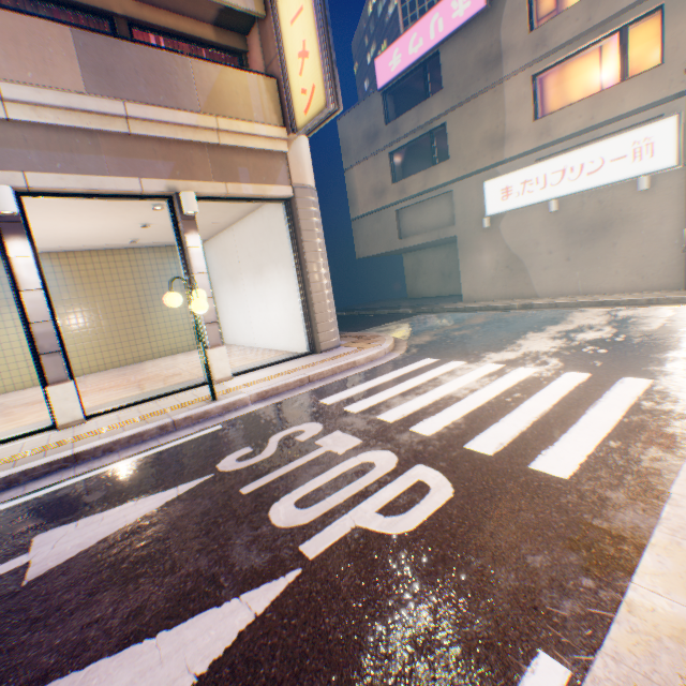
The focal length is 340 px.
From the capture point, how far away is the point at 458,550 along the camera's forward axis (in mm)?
2527

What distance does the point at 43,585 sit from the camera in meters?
2.81

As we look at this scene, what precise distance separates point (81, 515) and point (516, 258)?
16065 mm

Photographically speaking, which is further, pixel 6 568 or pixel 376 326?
pixel 376 326

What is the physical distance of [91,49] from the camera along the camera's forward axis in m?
6.16

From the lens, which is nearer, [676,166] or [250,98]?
[250,98]

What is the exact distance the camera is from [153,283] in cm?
1367

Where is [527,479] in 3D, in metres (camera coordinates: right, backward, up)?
(1.73, -3.20, -1.28)

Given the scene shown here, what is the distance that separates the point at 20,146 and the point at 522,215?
15.5 meters

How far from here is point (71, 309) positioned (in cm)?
1213

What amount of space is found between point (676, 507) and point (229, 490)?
13.1 feet

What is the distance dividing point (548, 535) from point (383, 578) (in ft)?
4.15

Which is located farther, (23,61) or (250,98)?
(250,98)

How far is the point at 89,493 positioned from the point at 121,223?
8029 millimetres

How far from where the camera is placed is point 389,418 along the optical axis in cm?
506

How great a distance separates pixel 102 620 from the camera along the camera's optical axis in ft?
7.89

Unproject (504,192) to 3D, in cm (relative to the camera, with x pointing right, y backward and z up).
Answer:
(674, -1433, 629)

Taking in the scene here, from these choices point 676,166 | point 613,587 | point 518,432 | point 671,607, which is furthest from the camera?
point 676,166

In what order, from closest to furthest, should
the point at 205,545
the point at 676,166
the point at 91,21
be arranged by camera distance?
the point at 205,545 → the point at 91,21 → the point at 676,166

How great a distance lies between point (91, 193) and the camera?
6.58 meters

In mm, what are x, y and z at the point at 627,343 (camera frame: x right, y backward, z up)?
(5733, -6910, -11)

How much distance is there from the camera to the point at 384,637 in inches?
78.7

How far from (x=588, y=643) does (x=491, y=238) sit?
52.2 ft
